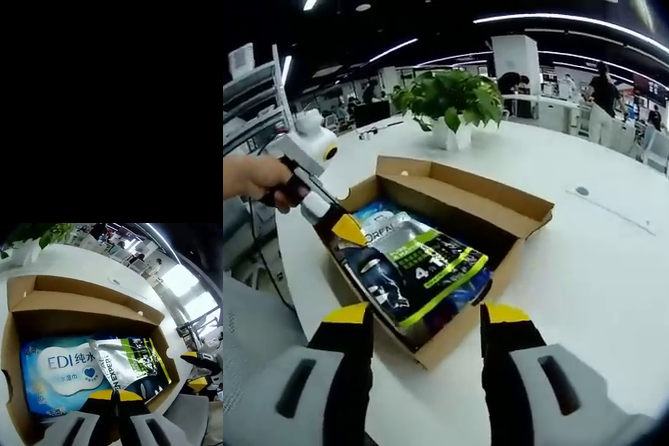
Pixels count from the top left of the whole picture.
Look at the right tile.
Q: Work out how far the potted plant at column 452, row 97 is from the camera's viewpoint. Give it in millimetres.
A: 501 mm
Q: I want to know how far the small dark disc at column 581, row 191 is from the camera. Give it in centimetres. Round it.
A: 40 cm
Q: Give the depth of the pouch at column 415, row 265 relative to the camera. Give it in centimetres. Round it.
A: 20 cm
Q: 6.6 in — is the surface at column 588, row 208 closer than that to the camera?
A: No
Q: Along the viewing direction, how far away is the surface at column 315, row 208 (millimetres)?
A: 191 mm
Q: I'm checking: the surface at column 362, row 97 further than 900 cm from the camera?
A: No
